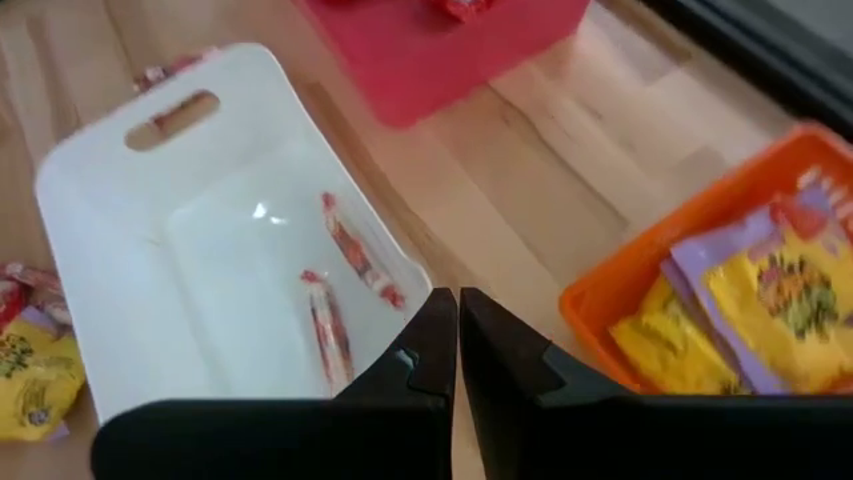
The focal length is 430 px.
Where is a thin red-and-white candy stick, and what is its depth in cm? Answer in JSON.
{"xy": [329, 328], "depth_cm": 23.7}
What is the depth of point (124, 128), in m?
0.236
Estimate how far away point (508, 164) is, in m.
0.279
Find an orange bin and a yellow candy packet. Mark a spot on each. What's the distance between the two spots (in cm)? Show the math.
Orange bin: at (809, 155), depth ≈ 20.3 cm
Yellow candy packet: at (671, 352), depth ≈ 20.9 cm
Gap across the image ≈ 11.4 cm
Depth gap = 20.9 − 20.3 = 0.6 cm
Straight-line distance = √(gap across the image² + depth gap²) = √(11.4² + 0.6²) = 11.4 cm
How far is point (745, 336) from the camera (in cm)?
20.0
